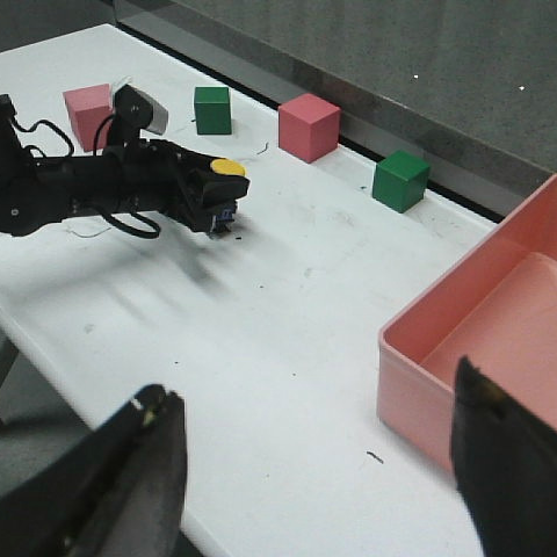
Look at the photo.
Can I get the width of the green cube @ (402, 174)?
Just about 2.6 in.
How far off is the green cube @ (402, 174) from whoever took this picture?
About 26.4 in.
